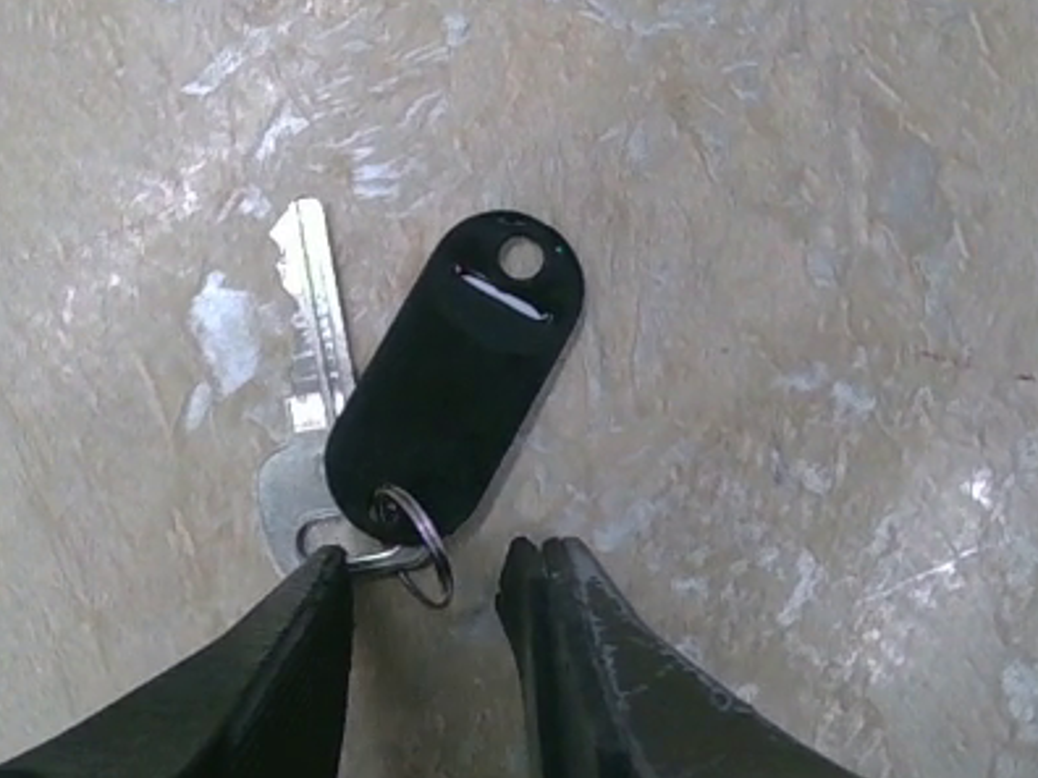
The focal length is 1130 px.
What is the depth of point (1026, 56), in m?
0.162
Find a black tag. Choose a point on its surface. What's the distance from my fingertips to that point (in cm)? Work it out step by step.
Where the fingertips would meet: pixel (451, 554), depth ≈ 14.8 cm
Black tag: pixel (467, 352), depth ≈ 15.4 cm
Forward = object depth - fingertip depth = 15.4 - 14.8 = 0.6 cm
Right of the fingertips ≈ 0.2 cm
Down from the fingertips ≈ -2.6 cm
Total distance = √(forward² + right² + down²) = √(0.6² + 0.2² + (-2.6)²) = 2.7 cm
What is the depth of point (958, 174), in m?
0.160
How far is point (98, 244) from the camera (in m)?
0.158
